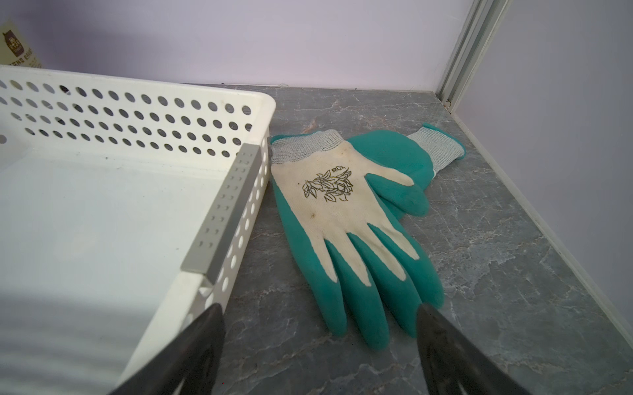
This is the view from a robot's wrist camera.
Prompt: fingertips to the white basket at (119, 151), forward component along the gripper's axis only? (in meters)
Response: About 0.165 m.

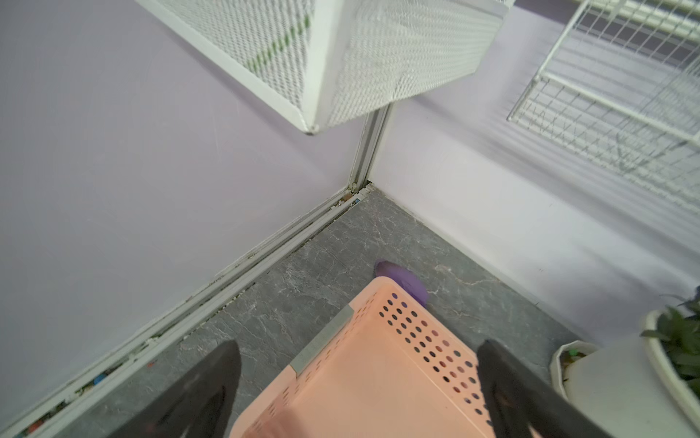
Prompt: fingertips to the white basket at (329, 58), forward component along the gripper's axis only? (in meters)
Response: About 0.036 m.

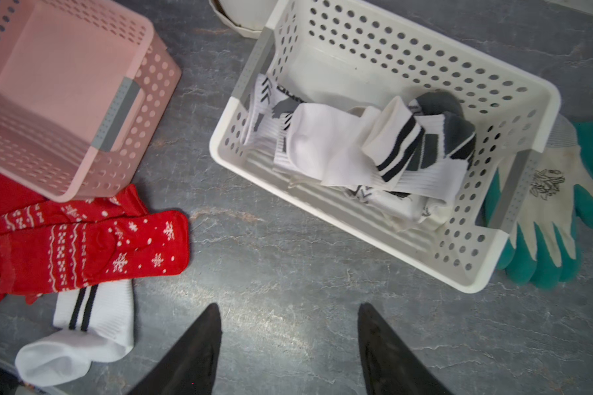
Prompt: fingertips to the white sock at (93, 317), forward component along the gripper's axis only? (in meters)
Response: About 0.128 m.

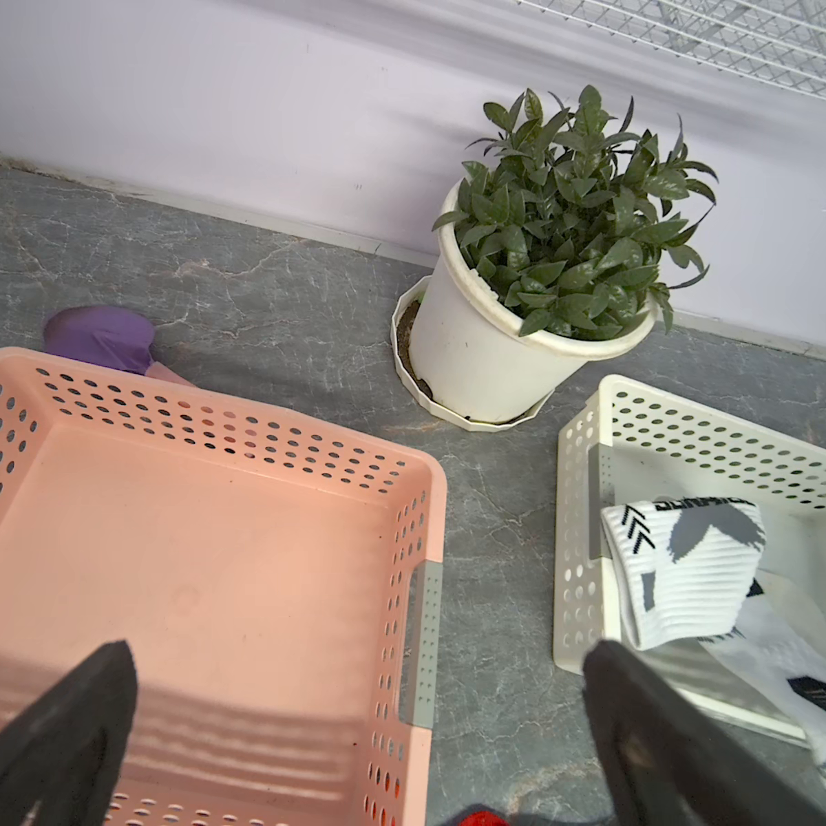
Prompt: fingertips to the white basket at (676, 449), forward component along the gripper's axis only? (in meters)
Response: About 0.302 m.

